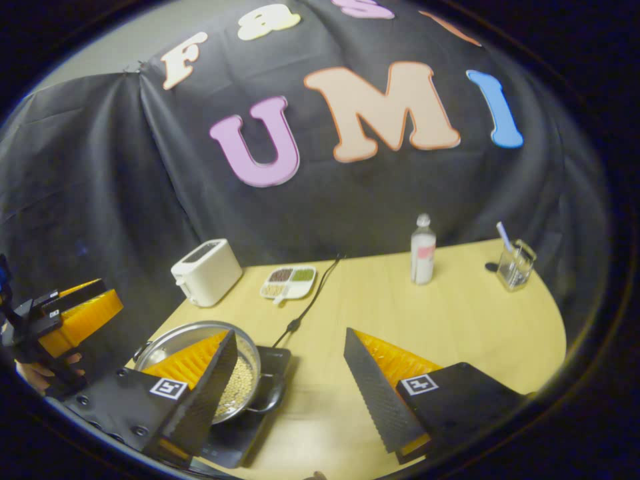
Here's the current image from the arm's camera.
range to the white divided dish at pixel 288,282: 604 mm
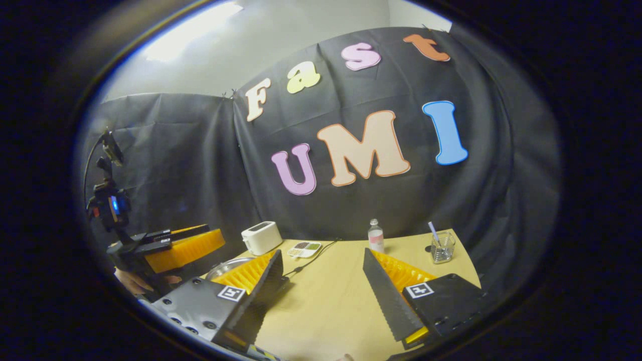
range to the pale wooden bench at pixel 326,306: 368 mm
